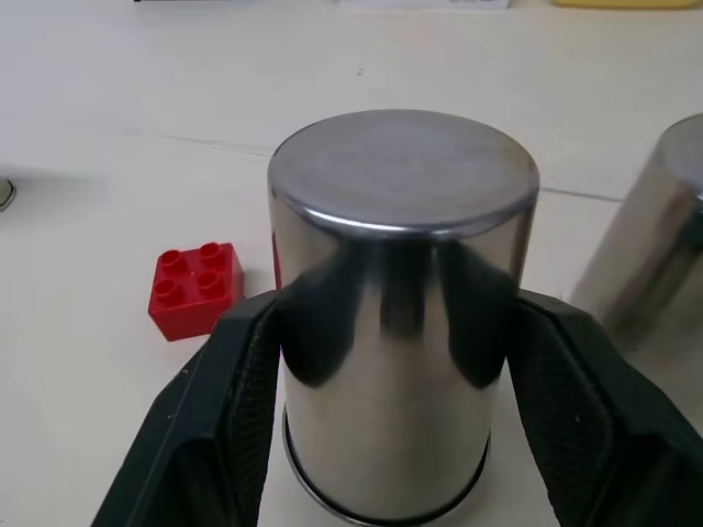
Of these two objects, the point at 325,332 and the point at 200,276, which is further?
the point at 200,276

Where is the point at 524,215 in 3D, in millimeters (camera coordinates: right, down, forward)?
(30, -8, 72)

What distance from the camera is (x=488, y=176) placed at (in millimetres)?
78

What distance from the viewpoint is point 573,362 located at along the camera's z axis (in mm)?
66

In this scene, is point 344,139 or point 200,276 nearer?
point 344,139

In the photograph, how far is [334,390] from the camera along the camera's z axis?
0.275 ft

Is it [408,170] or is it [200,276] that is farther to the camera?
[200,276]

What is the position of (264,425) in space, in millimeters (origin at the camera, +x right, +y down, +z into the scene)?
(-15, 29, 78)

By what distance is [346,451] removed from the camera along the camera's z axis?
0.304ft

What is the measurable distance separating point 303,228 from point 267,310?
0.069ft

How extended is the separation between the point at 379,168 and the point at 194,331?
12.6 cm

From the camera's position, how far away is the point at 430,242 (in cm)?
6.6

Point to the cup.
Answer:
(400,317)

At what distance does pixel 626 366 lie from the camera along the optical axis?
0.064 meters

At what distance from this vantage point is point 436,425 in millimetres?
87

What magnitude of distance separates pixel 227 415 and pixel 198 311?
11.6 cm

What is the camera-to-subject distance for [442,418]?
8.6cm

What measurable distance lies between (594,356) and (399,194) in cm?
4.0
